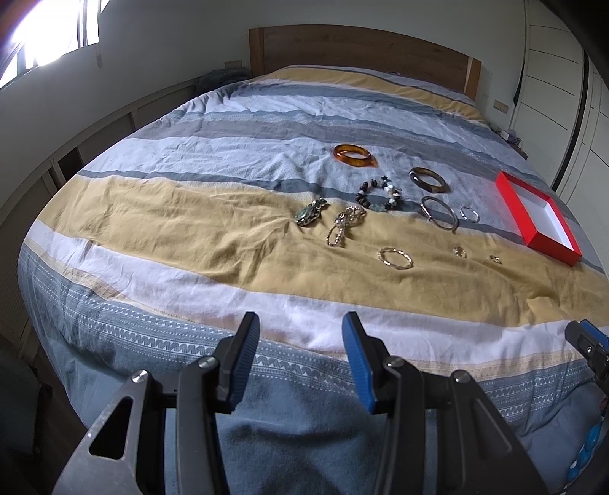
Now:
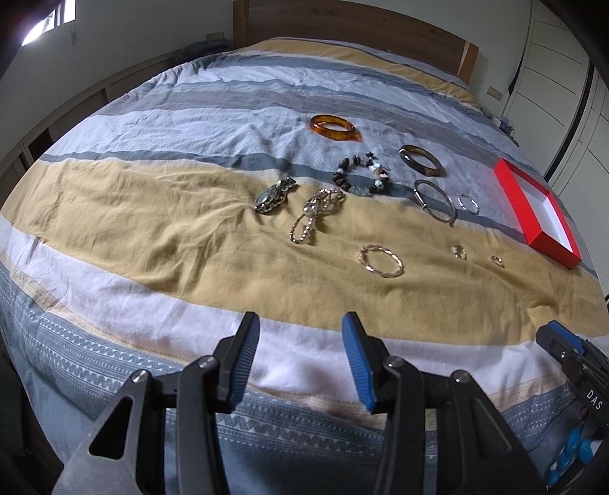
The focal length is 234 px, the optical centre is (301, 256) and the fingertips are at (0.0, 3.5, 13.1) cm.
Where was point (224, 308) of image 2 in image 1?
[279, 293]
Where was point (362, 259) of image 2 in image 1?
[381, 257]
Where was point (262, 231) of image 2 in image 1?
[304, 238]
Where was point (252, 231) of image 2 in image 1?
[297, 238]
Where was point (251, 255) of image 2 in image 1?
[297, 255]
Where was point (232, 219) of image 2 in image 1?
[280, 229]
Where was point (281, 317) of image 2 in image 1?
[323, 297]
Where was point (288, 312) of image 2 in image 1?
[328, 293]
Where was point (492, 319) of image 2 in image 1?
[489, 303]
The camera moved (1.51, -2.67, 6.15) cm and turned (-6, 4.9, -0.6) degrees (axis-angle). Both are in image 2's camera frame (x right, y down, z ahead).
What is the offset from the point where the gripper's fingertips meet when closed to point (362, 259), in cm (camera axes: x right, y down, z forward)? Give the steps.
Match in image 1: (381, 257)
Lens distortion: small
Corrected for the turn = (381, 257) rotated by (6, -4.9, 0.6) degrees = (360, 233)
Parallax in y = 233 - 259 = -26 px
Pixels from centre = 233 - 256 = -23 px
Depth = (focal length * move down - pixels from centre * move ahead) / parallax = (234 * (-2.67) - (-23) * 6.15) / (-26) = (-624.78 - (-141.45)) / (-26) = -483.33 / (-26) = 18.6 cm
Right of the camera ~ 5.0 cm
Down from the camera ~ 0.3 cm
From the fingertips = (right, down, depth) - fingertips = (5.0, 0.3, 18.6) - (0.0, 3.5, 13.1) = (5.0, -3.2, 5.5) cm
Between the fingers? no
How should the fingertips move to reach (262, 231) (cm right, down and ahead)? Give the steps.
Match in image 1: (304, 238)
Lens distortion: small
Corrected for the turn = (304, 238) rotated by (6, -4.9, 0.6) degrees = (284, 213)
Parallax in x = 284 - 262 = 22 px
Pixels from centre = 284 - 301 = -17 px
Depth = (focal length * move right - pixels from centre * move ahead) / parallax = (234 * 1.51 - (-17) * 6.15) / 22 = (353.34 - (-104.55)) / 22 = 457.89 / 22 = 20.8 cm
Right of the camera = (x - centre x) * depth / focal length = (262 - 301) * 20.8 / 234 = -3.5 cm
Down from the camera = (y - centre y) * depth / focal length = (231 - 256) * 20.8 / 234 = -2.2 cm
From the fingertips = (right, down, depth) - fingertips = (-3.5, -2.2, 20.8) - (0.0, 3.5, 13.1) = (-3.5, -5.7, 7.7) cm
Between the fingers? no
